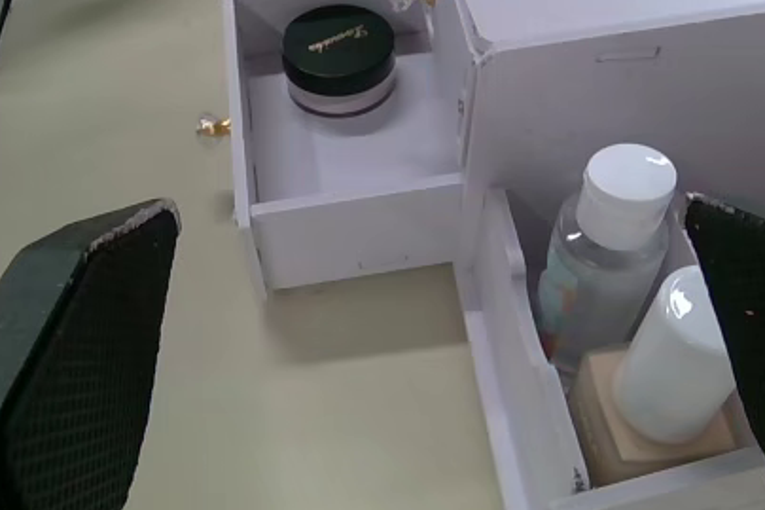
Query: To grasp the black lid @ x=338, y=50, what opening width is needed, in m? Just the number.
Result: 0.05
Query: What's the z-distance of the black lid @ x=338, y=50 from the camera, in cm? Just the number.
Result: 34
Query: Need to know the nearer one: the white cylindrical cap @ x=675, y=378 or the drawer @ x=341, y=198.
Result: white cylindrical cap
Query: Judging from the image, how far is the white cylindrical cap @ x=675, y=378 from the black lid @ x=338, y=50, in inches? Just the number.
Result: 9
